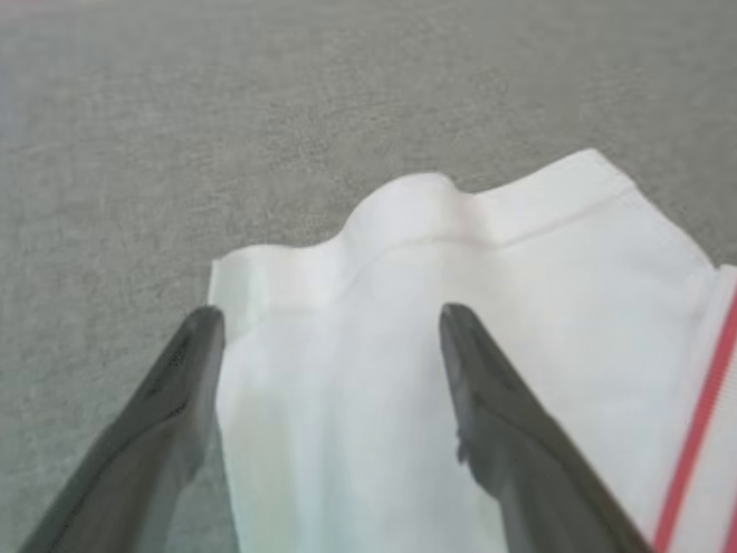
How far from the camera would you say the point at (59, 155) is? 0.152 meters
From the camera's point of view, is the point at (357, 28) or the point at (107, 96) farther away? the point at (357, 28)
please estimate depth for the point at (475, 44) 0.200 meters
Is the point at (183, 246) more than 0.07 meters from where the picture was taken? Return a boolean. true
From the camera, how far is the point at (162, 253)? 0.142 meters
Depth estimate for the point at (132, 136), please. 0.159 meters
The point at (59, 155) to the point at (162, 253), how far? 0.047 meters
